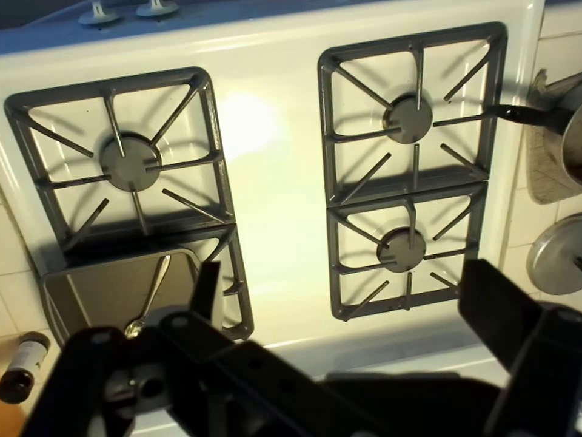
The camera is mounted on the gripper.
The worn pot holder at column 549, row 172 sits 72.9 cm from the camera.
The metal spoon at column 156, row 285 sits 67.7 cm from the camera.
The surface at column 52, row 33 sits 56.6 cm from the camera.
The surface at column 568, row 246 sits 80.3 cm from the camera.
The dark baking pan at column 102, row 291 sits 66.3 cm from the camera.
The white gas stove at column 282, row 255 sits 73.5 cm from the camera.
